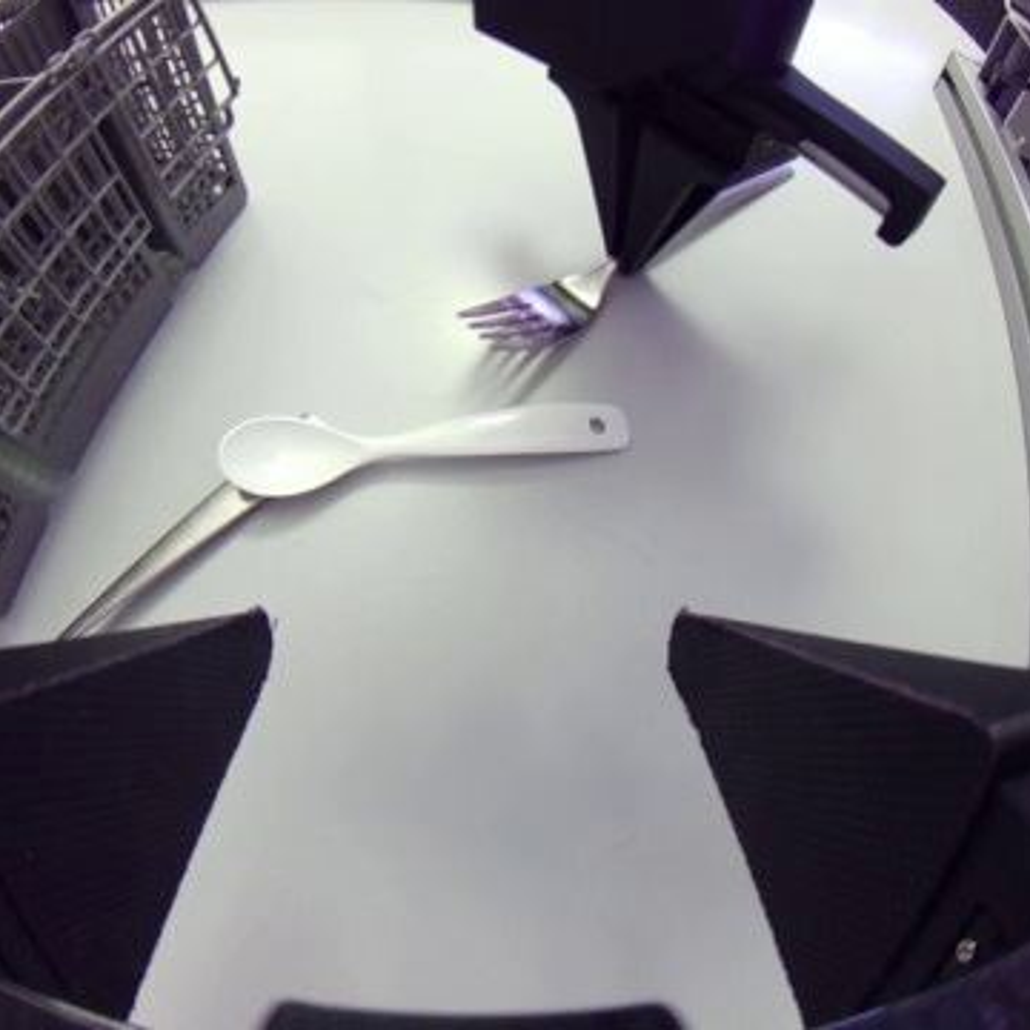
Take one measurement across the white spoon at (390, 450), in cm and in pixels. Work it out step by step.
Physical size ≈ 13.0 cm
Edges: (221, 460), (627, 438)
Size in the image = sqrt((627 - 221)^2 + (460 - 438)^2) = 407 px
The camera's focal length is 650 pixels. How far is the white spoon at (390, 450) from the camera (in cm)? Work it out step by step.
Distance = focal length * physical size / size in the image = 650 * 13.0 / 407 = 20.8 cm
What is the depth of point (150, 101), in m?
0.175
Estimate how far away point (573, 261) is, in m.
0.241
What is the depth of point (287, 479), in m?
0.196
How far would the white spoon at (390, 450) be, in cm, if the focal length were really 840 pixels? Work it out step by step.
Distance = focal length * physical size / size in the image = 840 * 13.0 / 407 = 26.8 cm
